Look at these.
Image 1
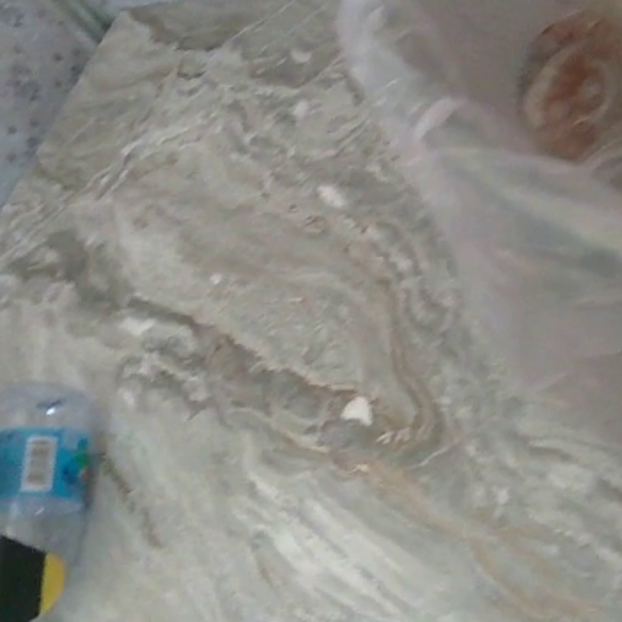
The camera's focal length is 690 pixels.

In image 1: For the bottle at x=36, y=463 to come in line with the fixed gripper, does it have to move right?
Yep.
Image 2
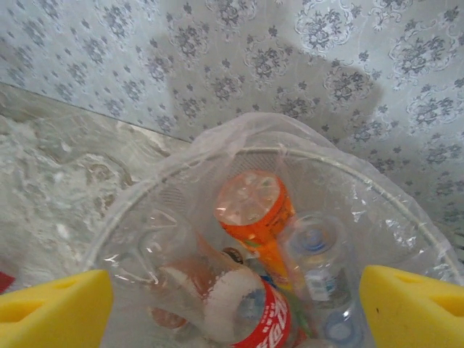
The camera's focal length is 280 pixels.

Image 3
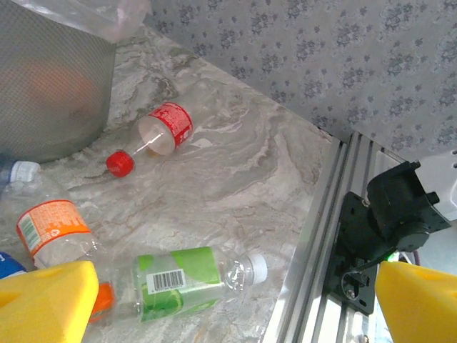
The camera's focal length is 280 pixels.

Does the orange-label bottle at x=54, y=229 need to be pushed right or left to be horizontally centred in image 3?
right
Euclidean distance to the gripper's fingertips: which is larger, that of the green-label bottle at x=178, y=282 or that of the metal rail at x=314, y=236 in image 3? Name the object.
metal rail
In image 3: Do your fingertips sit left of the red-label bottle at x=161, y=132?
Nope.
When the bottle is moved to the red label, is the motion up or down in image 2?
down
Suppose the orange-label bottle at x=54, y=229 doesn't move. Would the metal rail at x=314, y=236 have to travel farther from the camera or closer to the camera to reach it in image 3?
closer
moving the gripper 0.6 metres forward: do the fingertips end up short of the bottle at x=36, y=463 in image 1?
Nope.
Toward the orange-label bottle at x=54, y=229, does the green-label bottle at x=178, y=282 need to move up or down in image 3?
up
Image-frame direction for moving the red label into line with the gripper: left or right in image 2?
left
